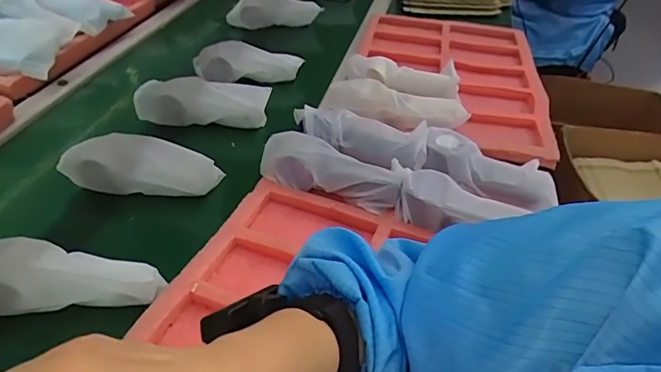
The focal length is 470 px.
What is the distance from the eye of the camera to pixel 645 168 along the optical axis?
45.51 inches

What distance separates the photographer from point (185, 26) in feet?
3.724

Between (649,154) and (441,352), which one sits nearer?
(441,352)

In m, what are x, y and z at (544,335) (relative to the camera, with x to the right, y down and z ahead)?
(0.107, 0.075, 0.233)

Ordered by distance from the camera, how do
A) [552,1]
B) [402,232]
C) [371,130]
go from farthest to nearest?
[552,1] > [371,130] > [402,232]

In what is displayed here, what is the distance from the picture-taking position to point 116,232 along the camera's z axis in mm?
616

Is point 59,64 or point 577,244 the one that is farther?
point 59,64

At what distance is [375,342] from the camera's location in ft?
1.019

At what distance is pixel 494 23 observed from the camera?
1065 mm

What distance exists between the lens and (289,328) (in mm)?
293

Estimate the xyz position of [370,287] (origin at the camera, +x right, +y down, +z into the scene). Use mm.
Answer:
(28, 71, 326)

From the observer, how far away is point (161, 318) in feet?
1.398

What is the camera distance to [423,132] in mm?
579

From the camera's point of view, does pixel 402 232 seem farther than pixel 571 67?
No

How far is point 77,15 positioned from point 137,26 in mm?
160

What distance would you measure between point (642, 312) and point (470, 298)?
10.2 cm

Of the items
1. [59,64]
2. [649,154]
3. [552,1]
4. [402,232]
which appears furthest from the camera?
[552,1]

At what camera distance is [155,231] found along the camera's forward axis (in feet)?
2.072

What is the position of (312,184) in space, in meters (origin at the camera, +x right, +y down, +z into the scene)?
(-0.022, -0.001, 0.554)

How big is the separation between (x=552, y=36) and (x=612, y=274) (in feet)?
4.503

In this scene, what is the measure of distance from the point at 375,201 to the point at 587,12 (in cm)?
120.9

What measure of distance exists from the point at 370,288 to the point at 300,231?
210mm

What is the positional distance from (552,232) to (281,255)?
288mm
